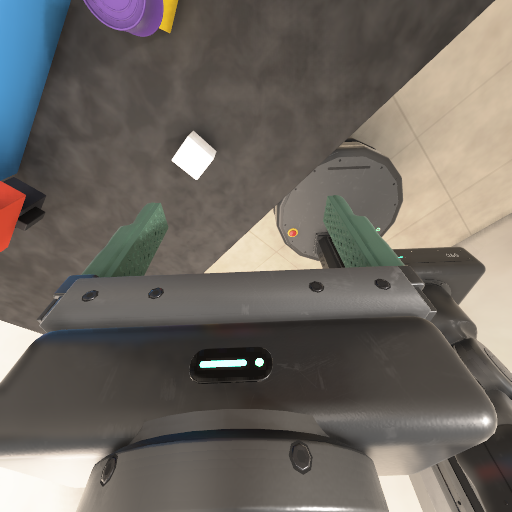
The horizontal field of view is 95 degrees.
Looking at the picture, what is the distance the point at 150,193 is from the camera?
18.10 inches

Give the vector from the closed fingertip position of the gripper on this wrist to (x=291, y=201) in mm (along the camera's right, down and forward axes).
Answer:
(159, -202, 825)

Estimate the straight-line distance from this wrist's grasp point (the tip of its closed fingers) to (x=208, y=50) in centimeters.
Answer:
31.8

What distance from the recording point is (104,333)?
6.1 centimetres

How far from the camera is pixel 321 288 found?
0.235 ft

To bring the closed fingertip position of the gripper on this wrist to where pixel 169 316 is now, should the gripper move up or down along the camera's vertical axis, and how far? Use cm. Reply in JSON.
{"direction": "down", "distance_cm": 4.8}

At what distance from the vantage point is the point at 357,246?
111 millimetres

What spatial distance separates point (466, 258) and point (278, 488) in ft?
2.206

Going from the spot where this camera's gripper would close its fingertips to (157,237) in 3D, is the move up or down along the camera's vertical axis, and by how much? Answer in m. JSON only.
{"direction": "down", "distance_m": 0.019}

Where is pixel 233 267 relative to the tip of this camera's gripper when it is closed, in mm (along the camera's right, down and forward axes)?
(-142, 107, 1382)

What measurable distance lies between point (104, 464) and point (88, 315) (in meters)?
0.039

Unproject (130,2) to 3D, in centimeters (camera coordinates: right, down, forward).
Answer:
(-11.9, -24.1, 22.0)

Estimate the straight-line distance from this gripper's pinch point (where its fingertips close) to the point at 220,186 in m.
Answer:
0.318

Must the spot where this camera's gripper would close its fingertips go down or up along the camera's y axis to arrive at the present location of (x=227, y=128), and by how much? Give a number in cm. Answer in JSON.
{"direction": "up", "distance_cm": 18.5}

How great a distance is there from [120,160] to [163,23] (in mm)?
220

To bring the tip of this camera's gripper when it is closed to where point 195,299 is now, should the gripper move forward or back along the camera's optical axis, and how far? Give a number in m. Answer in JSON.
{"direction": "back", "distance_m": 0.091}

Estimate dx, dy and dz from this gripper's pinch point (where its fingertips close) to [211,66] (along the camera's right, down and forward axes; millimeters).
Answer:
(-58, -248, 180)

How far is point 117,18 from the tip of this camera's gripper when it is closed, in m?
0.249

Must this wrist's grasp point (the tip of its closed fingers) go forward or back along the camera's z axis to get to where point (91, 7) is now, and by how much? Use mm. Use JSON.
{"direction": "forward", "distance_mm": 61}

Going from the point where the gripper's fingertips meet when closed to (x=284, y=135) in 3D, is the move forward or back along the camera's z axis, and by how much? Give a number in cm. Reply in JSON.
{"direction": "forward", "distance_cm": 24.0}
